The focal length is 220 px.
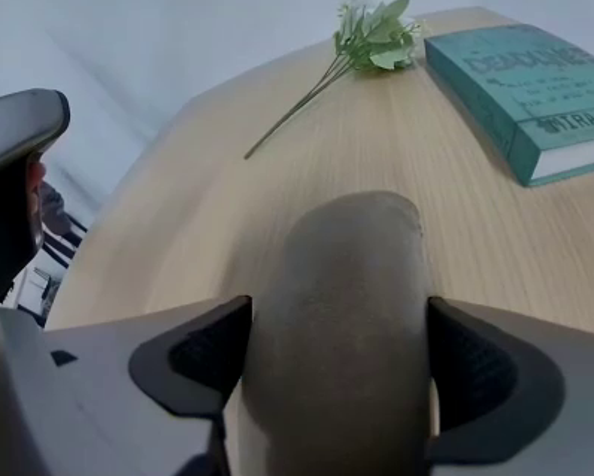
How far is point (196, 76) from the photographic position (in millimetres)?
701

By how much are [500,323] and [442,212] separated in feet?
0.28

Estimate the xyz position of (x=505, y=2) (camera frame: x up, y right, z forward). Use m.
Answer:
(0.636, 0.574, 0.245)

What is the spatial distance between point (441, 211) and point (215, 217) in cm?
21.0

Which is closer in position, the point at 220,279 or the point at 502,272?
the point at 502,272

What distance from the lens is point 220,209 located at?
242 mm

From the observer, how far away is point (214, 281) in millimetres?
189

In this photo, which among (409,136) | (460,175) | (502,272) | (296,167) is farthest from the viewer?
(296,167)

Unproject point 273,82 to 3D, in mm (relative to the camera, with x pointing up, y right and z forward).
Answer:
(341, -63, 434)

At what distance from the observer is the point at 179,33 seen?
55.5 centimetres

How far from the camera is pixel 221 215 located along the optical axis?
235 millimetres

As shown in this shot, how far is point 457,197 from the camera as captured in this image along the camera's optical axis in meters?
0.12

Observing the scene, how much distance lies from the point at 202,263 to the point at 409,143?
215mm

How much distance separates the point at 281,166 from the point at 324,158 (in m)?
0.05

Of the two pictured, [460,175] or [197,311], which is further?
[460,175]

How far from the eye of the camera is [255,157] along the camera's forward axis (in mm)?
275

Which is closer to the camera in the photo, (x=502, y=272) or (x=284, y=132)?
(x=502, y=272)

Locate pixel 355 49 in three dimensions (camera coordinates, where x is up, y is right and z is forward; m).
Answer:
(0.247, 0.072, 0.227)

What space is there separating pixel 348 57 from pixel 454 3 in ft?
1.68

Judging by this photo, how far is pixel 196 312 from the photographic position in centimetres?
9.3

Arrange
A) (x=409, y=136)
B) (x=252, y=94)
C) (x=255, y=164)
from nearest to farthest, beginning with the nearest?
1. (x=409, y=136)
2. (x=255, y=164)
3. (x=252, y=94)

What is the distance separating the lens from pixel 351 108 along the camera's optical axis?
0.24m

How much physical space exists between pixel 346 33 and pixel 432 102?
175mm
